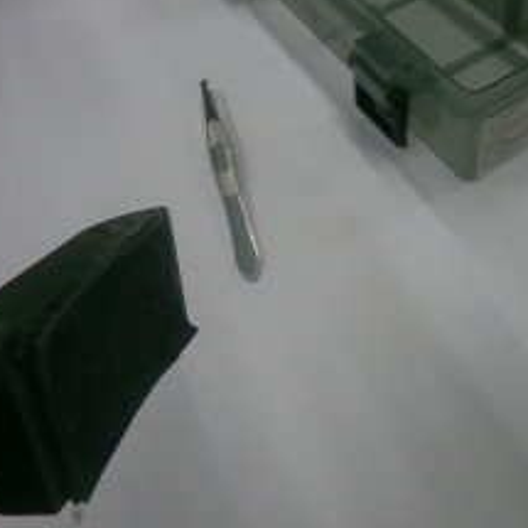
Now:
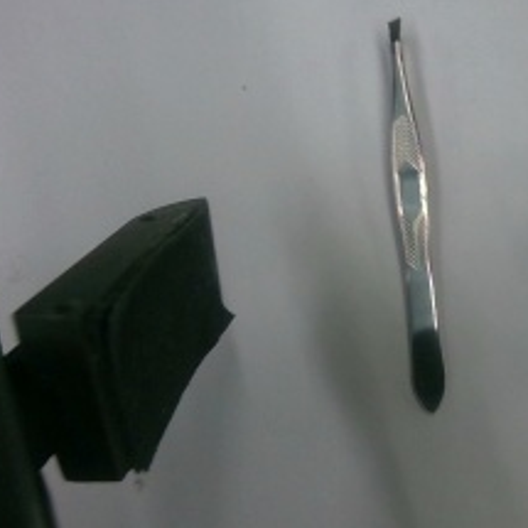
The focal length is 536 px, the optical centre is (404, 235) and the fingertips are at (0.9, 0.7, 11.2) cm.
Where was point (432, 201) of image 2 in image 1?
[238, 159]
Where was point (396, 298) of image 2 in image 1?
[221, 217]
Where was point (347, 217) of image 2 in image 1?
[188, 188]
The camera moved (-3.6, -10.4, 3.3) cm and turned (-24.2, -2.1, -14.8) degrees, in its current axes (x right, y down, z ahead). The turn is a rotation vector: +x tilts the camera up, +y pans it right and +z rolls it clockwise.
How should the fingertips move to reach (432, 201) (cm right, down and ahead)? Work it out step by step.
Match in image 1: (238, 159)
Lens distortion: small
Corrected for the turn = (238, 159) rotated by (24.2, 2.1, 14.8) degrees = (292, -147)
Parallax in y = -147 − 201 = -348 px
Pixels from centre = -147 − 235 = -382 px
Depth = (focal length × move down − pixels from centre × move ahead) ÷ parallax = (536 × (-10.4) − (-382) × 3.3) ÷ (-348) = (-5574.4 − (-1260.6)) ÷ (-348) = -4313.8 ÷ (-348) = 12.4 cm
Right of the camera = (x − centre x) × depth ÷ focal length = (432 − 404) × 12.4 ÷ 536 = 0.6 cm
Down from the camera = (y − centre y) × depth ÷ focal length = (201 − 235) × 12.4 ÷ 536 = -0.8 cm
Offset = (right, down, depth) − fingertips = (0.6, -0.8, 12.4) − (0.9, 0.7, 11.2) = (-0.3, -1.5, 1.2) cm
Would the fingertips close on that exact spot? no
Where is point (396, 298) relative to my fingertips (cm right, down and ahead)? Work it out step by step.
Match in image 1: (221, 217)
Lens distortion: small
Corrected for the turn = (221, 217) rotated by (24.2, 2.1, 14.8) degrees = (264, -76)
Parallax in y = -76 − 298 = -374 px
Pixels from centre = -76 − 235 = -311 px
Depth = (focal length × move down − pixels from centre × move ahead) ÷ parallax = (536 × (-10.4) − (-311) × 3.3) ÷ (-374) = (-5574.4 − (-1026.3)) ÷ (-374) = -4548.1 ÷ (-374) = 12.2 cm
Right of the camera = (x − centre x) × depth ÷ focal length = (396 − 404) × 12.2 ÷ 536 = -0.2 cm
Down from the camera = (y − centre y) × depth ÷ focal length = (298 − 235) × 12.2 ÷ 536 = 1.4 cm
Offset = (right, down, depth) − fingertips = (-0.2, 1.4, 12.2) − (0.9, 0.7, 11.2) = (-1.1, 0.7, 1.0) cm
Would the fingertips close on that exact spot? maybe
